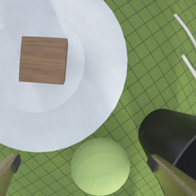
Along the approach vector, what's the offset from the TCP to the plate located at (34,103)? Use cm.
Around 7.9 cm

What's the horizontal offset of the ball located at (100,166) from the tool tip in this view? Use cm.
Right 1.5 cm

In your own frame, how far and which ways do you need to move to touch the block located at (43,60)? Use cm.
Left 3.5 cm, then up 7.2 cm, then forward 4.0 cm

